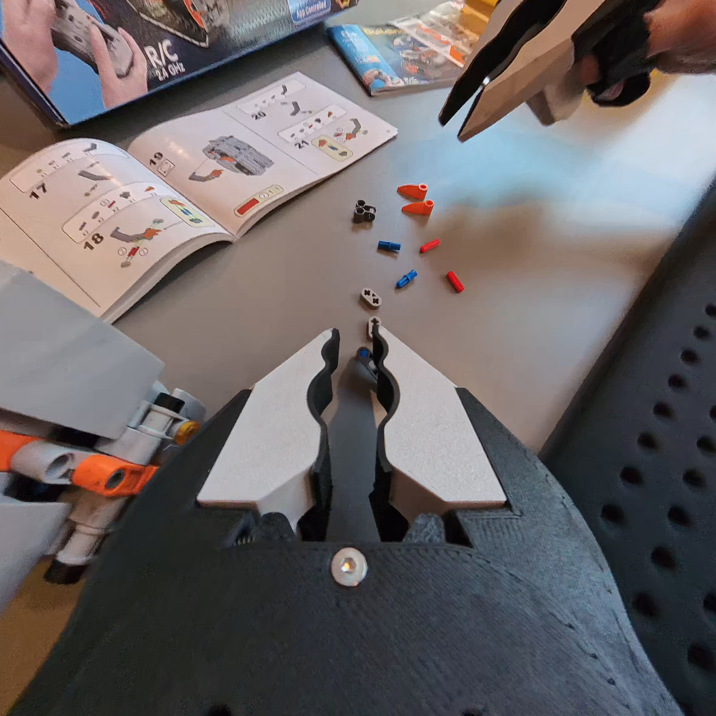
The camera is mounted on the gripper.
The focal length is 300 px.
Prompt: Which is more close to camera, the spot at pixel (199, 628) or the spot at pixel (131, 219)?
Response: spot at pixel (199, 628)

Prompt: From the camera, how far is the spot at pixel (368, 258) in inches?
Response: 8.2

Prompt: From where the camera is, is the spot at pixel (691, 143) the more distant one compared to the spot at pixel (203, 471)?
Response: Yep

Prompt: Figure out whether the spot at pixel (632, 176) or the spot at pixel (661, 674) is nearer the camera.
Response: spot at pixel (661, 674)

